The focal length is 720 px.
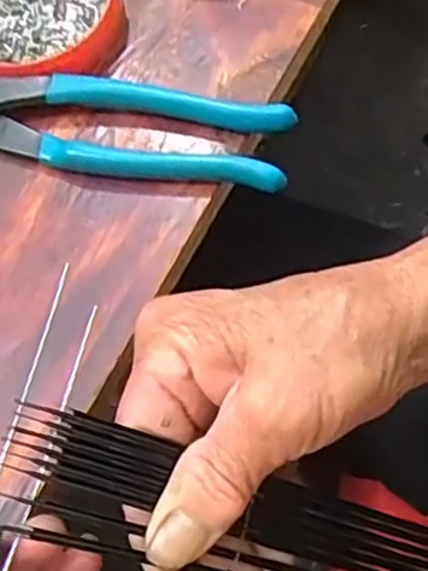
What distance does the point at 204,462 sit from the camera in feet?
0.698

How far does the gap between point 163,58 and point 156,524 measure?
8.34 inches

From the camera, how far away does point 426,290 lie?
0.752ft

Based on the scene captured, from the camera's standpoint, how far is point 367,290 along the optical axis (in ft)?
0.727

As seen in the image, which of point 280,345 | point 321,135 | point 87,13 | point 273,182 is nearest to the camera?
point 280,345

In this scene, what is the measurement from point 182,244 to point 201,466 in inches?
4.40

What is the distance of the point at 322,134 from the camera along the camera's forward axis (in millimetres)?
1147

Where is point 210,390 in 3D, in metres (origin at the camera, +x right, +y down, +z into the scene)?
(-0.001, 0.032, 0.222)

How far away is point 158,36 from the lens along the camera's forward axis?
34.2 centimetres

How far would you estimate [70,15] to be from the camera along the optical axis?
0.342m

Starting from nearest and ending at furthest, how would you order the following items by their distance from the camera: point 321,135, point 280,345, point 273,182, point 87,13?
point 280,345, point 273,182, point 87,13, point 321,135

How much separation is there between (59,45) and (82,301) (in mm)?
117

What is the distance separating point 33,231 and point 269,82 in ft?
0.394

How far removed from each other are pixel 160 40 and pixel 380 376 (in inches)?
7.90

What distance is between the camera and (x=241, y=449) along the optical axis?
0.205m

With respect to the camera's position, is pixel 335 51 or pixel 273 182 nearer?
pixel 273 182

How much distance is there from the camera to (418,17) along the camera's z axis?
47.91 inches

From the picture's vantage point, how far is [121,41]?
34.1cm

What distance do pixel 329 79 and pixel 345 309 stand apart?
1011 mm

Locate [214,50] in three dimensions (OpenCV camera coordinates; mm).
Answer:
(1, -105, 338)

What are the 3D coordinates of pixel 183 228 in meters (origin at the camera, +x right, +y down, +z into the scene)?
(-0.012, -0.022, 0.301)

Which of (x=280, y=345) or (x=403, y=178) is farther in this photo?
(x=403, y=178)
